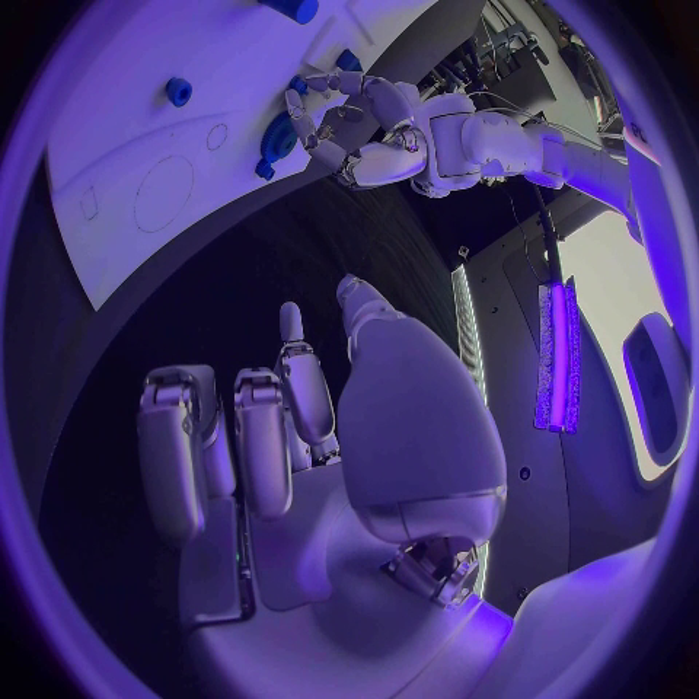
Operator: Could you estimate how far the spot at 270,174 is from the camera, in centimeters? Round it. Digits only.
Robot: 23
